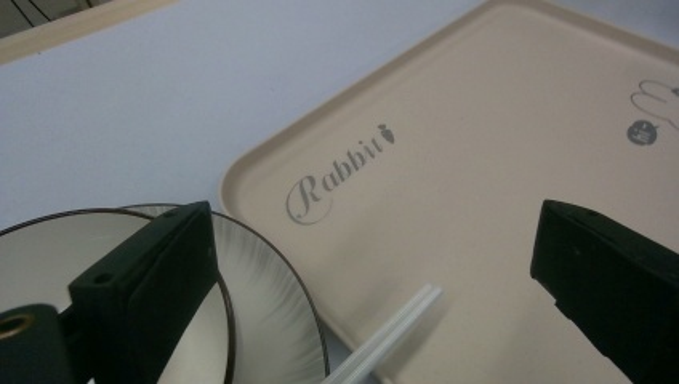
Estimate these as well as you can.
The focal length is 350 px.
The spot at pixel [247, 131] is 0.0 cm above the table.
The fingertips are 8.9 cm off the table.
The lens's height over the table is 18.4 cm.
